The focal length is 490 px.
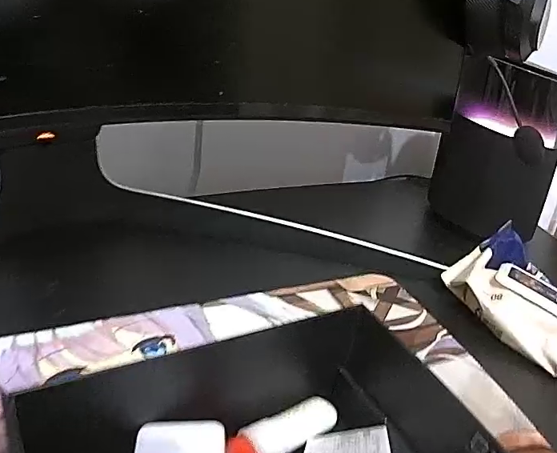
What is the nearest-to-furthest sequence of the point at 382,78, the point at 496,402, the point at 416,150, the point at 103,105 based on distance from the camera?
1. the point at 103,105
2. the point at 496,402
3. the point at 382,78
4. the point at 416,150

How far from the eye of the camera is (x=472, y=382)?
308 mm

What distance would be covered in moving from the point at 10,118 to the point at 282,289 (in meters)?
0.229

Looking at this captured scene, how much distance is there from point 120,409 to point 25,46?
0.620 ft

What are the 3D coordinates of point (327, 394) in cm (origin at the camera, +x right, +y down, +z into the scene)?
(2.9, 9.1, 25.9)

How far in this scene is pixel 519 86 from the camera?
0.434 m

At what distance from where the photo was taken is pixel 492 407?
289 mm

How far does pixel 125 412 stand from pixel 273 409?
83 mm

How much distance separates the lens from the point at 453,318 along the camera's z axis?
0.374 m

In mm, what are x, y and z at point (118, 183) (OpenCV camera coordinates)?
(-157, -46, 470)

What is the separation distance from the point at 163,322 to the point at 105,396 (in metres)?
0.138

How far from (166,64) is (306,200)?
291mm

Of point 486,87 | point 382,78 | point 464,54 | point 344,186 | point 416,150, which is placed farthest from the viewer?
point 416,150

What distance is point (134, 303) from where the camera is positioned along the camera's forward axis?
1.094ft

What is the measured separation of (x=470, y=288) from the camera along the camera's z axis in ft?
1.204

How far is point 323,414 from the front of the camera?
237mm

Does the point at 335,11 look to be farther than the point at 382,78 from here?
No

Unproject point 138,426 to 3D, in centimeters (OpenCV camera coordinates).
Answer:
(-6.1, 8.9, 19.9)

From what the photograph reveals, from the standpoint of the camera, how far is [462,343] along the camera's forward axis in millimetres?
346

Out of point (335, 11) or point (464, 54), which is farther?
point (464, 54)

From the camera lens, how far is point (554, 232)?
2.000 feet

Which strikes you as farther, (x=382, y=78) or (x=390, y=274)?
(x=390, y=274)

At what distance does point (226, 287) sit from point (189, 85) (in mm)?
158
